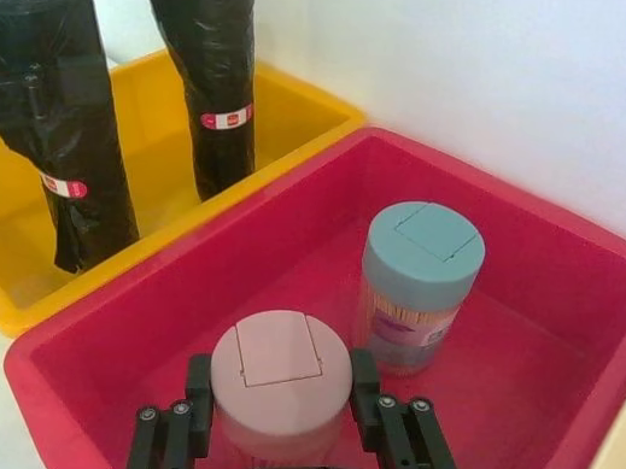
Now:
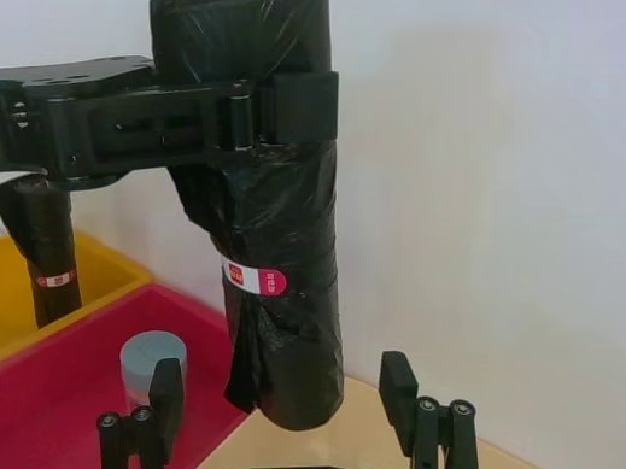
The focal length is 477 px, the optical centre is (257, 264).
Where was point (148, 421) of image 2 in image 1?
on the gripper
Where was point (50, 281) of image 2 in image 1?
[220, 120]
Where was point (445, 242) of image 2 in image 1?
out of view
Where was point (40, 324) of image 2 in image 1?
[203, 193]
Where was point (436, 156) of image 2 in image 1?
out of view
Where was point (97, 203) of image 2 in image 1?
[277, 0]
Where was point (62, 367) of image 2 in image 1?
[250, 253]
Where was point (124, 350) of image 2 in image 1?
[375, 234]
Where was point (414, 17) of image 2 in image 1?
out of view
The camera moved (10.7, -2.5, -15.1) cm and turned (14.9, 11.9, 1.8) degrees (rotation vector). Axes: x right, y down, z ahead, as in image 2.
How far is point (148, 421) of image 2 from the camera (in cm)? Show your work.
In image 1: it moves with the camera, so can't triangulate
Depth ≈ 12.7 cm
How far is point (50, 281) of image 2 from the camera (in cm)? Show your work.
In image 1: (220, 120)
Lens distortion: small
Without the rotation = (220, 120) rotated by (-14.9, -11.9, -1.8) degrees = (118, 248)
Parallax in x = 118 - 50 = 68 px
Pixels from centre = 118 - 257 = -139 px
Depth = (focal length * move right - pixels from centre * move ahead) / parallax = (477 * 10.7 - (-139) * (-15.1)) / 68 = (5103.9 - 2098.9) / 68 = 3005 / 68 = 44.2 cm
